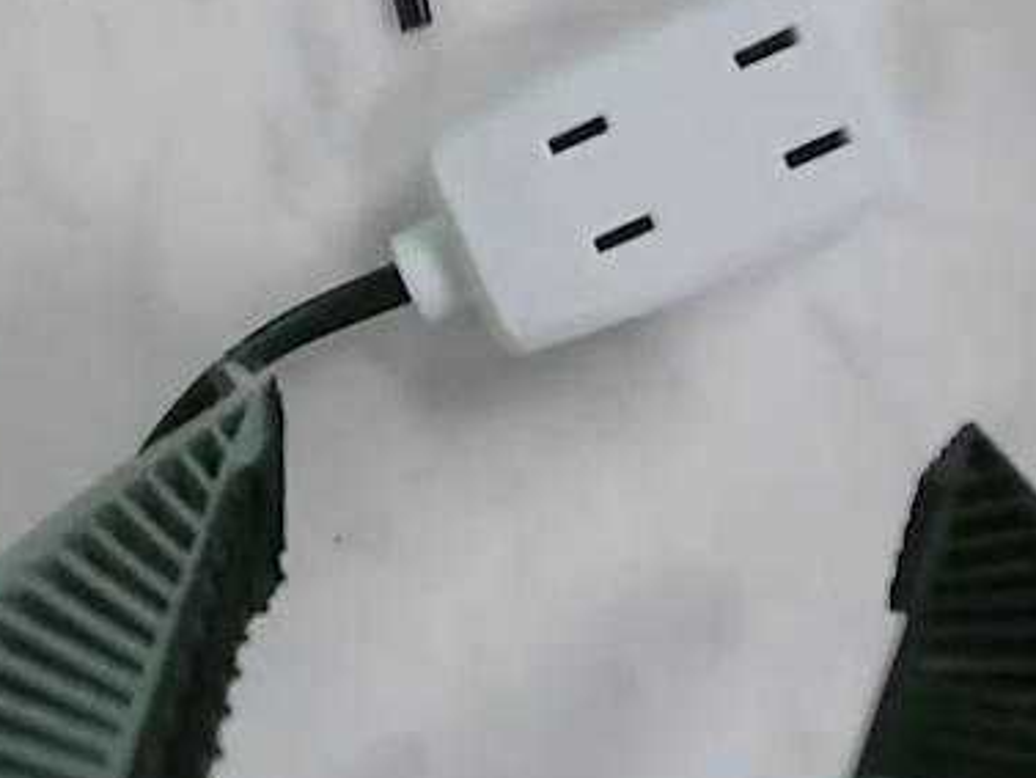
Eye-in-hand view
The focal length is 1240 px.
Question: Need to know how long the white outlet block at pixel (663, 169) is before moving on. Measure in centimeters. Number only.
Answer: 5.6

Question: At what distance from the camera does the white outlet block at pixel (663, 169) appear, in centimeters? Number only.
Answer: 13.2

Question: Hey, how wide's the white outlet block at pixel (663, 169), in centimeters? Number only.
Answer: 2.8

